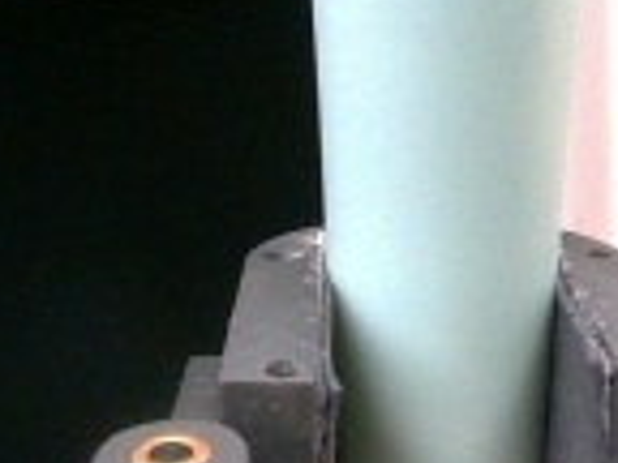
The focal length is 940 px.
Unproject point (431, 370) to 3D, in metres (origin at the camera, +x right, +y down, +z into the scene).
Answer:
(0.012, 0.014, 0.089)

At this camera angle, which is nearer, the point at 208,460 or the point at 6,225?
the point at 208,460

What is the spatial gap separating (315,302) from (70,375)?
115.8 centimetres

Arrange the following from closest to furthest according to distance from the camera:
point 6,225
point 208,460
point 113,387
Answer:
point 208,460, point 6,225, point 113,387

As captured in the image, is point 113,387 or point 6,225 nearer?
point 6,225

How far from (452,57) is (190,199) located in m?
1.154

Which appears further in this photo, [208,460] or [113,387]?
[113,387]

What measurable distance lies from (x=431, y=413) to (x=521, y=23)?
38 millimetres

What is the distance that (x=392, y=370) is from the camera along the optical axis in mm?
91

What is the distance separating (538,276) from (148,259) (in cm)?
114.7

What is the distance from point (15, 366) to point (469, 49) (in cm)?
115.6

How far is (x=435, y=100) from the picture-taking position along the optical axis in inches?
3.26

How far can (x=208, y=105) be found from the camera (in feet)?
3.960

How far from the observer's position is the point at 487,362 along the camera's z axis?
3.52 inches

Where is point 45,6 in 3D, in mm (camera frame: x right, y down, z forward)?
(-294, -252, 1088)

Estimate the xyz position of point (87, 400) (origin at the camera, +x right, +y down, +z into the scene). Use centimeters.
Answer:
(-28.2, 22.0, 121.4)

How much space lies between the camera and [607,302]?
0.288 feet

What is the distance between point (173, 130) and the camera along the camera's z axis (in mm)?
1194

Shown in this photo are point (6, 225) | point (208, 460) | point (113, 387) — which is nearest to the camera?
point (208, 460)

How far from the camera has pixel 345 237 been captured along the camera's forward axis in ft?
0.300

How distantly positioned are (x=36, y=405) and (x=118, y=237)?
0.765ft

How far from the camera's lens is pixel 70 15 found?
110.3cm

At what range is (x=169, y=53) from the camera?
3.838ft
